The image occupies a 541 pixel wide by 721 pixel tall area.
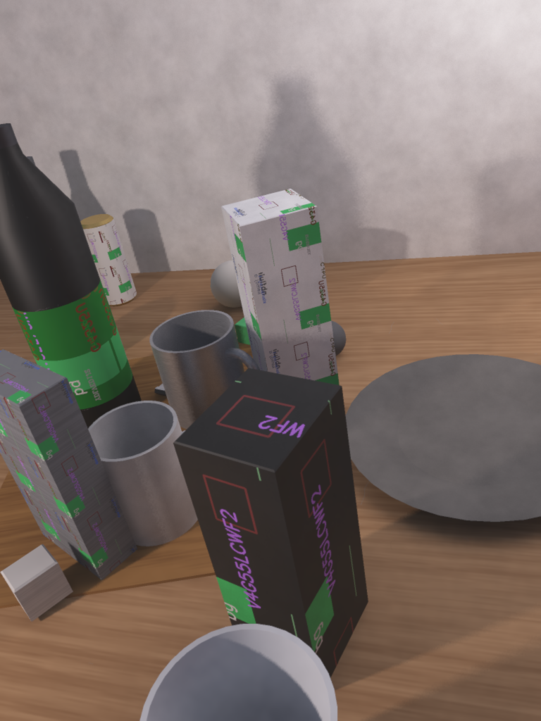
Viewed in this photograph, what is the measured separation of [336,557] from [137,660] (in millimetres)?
169

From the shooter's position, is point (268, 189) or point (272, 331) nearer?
point (272, 331)

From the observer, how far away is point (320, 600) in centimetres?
34.2

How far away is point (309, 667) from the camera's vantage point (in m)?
0.28

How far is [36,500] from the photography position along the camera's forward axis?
1.565 feet

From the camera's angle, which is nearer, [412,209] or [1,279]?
[1,279]

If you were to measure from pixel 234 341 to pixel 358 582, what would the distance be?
27.8 centimetres

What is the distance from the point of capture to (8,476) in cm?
60.3

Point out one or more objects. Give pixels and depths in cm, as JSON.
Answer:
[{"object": "box", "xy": [283, 284], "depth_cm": 52.6}, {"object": "can", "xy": [109, 258], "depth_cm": 88.6}]

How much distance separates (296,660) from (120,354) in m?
0.41

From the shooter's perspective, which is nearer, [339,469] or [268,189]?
[339,469]

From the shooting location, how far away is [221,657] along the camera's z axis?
11.65 inches

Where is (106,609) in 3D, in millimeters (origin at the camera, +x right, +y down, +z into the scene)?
(-124, 189, 449)

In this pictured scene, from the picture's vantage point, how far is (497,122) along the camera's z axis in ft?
2.53

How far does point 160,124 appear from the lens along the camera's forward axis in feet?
2.90

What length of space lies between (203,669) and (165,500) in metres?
0.19

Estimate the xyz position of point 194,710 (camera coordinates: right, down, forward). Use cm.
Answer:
(-3.8, 17.4, 29.5)

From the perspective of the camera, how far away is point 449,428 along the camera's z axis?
0.55 meters
